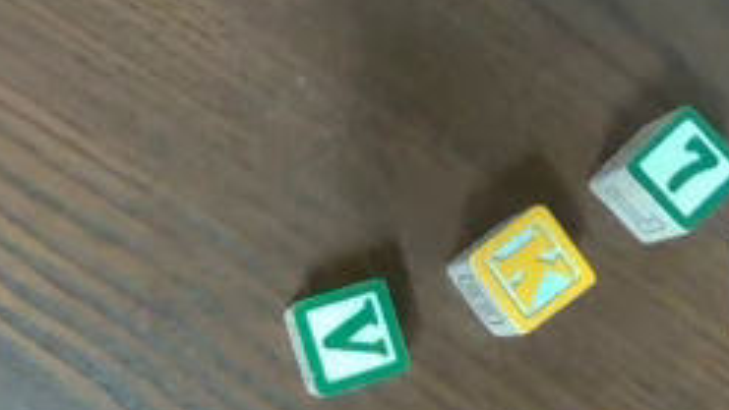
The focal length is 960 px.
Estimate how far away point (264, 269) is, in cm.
32.6
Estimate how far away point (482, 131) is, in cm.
32.9
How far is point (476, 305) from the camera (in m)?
0.319
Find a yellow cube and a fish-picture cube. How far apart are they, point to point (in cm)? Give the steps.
Yellow cube: at (523, 275), depth ~ 29.7 cm
Fish-picture cube: at (674, 172), depth ~ 30.0 cm
Offset across the image ~ 5.8 cm
Depth offset = 30.0 - 29.7 = 0.3 cm
Straight-line distance = sqrt(offset across the image**2 + depth offset**2) = sqrt(5.8**2 + 0.3**2) = 5.8 cm
